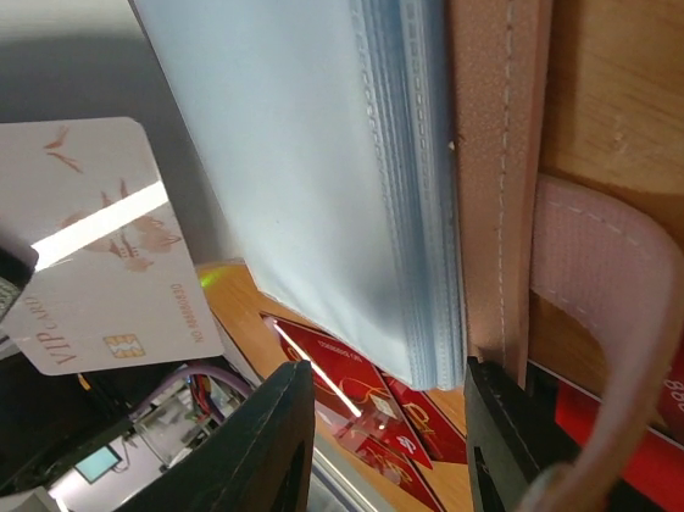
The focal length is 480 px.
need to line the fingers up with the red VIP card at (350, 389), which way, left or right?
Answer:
left
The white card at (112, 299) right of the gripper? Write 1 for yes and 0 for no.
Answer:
0
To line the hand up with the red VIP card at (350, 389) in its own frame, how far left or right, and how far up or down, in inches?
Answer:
0.6 to the left / 2.5 down
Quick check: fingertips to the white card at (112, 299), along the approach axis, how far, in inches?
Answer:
1.2
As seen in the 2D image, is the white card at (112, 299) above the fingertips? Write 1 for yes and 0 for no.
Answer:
1
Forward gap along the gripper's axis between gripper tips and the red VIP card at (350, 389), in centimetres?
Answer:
6.1
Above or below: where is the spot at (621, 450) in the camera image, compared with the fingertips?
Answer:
below
